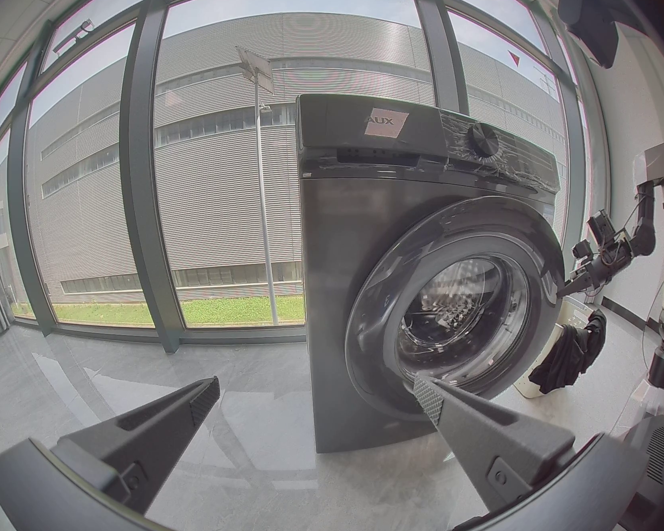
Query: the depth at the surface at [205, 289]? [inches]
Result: about 38.3 inches
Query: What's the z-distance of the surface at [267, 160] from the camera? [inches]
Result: about 32.8 inches
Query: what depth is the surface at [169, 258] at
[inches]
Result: about 34.5 inches
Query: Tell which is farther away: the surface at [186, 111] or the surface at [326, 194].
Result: the surface at [186, 111]
